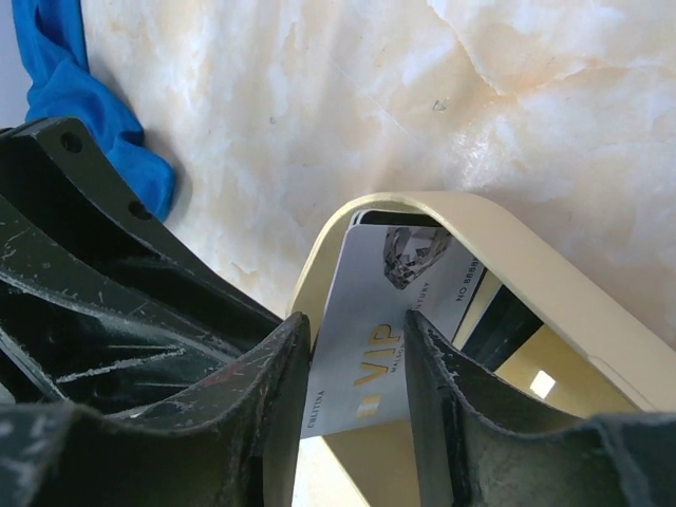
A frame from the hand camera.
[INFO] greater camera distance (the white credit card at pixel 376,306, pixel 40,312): Pixel 40,312
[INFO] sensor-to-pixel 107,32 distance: 37.2 centimeters
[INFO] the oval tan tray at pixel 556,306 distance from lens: 10.0 centimeters
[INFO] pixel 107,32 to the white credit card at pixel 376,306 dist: 35.8 centimeters
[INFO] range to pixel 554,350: 13.9 centimeters
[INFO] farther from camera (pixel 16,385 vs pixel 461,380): Pixel 16,385
